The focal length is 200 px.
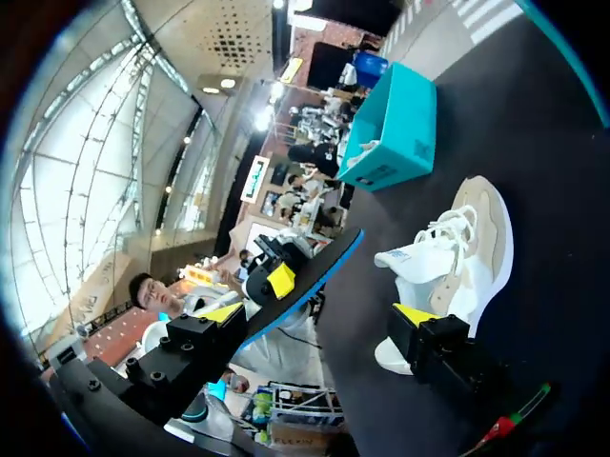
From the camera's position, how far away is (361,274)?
0.61m

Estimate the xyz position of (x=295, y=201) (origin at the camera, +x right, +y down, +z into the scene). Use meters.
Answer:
(-0.442, -0.643, 3.884)

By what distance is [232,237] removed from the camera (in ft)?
20.61

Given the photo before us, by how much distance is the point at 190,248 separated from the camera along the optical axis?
5.86m

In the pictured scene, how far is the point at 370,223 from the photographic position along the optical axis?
673 mm

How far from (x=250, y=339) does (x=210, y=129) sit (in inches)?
283.98

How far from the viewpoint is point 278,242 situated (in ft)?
0.94

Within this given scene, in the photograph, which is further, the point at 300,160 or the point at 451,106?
the point at 300,160

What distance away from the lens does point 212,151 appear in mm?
5646

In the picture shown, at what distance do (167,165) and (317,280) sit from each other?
6316 millimetres

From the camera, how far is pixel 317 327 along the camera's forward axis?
0.87 m

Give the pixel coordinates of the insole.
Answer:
[308,278]

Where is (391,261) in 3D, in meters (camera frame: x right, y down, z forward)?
(0.069, 0.026, 0.180)

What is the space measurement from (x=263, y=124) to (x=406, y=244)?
6789 mm

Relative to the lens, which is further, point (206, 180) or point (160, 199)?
point (206, 180)

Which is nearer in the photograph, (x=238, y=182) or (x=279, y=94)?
(x=279, y=94)

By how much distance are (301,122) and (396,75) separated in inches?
187.29

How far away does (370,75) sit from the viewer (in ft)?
7.19
